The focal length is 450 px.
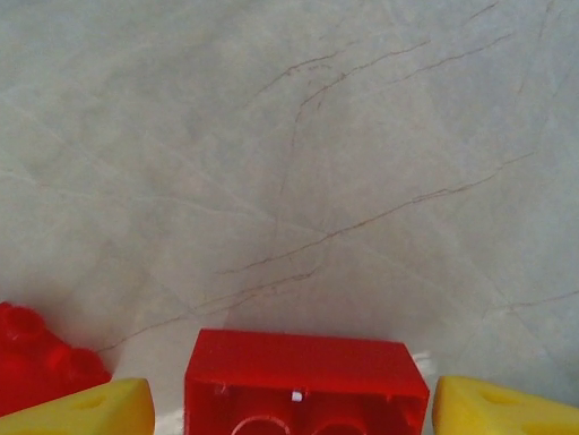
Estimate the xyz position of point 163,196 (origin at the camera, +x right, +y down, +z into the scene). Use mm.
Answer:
(-28, -5, 98)

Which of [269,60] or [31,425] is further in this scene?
[269,60]

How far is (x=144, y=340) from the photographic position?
10.7 centimetres

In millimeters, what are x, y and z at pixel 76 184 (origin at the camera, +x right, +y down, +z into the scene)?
(-47, -7, 97)

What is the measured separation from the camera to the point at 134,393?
0.081 metres

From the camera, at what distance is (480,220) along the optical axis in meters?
0.102

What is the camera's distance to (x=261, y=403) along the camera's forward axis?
0.288 ft

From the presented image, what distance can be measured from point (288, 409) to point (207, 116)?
6.3 cm

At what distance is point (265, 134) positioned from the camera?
0.313ft

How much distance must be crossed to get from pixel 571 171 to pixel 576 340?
43 millimetres

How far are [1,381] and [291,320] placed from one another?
0.206 ft

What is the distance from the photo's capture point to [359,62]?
93 millimetres

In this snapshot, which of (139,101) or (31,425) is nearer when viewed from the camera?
(31,425)

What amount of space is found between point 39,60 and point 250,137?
0.046 m

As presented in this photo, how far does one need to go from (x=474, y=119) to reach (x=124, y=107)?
0.244 feet

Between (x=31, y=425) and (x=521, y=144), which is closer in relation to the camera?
(x=31, y=425)

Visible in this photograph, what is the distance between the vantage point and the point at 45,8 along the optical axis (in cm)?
8.9

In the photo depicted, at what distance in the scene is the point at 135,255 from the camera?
0.101 m

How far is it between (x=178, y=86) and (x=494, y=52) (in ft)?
0.217

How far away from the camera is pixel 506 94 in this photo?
3.74 inches

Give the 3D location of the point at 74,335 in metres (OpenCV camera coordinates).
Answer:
(-0.052, 0.029, 0.106)
